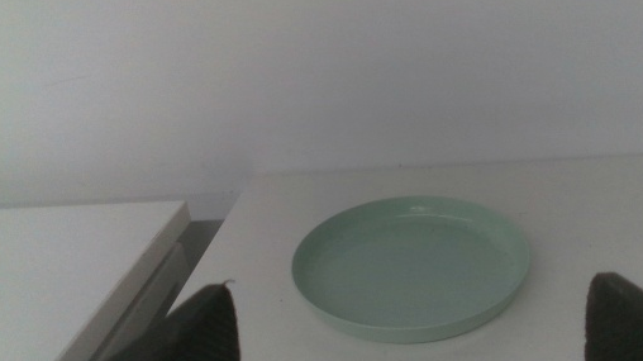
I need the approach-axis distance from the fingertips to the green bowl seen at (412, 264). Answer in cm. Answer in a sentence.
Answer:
The axial distance from the jaws to the green bowl is 30.2 centimeters.
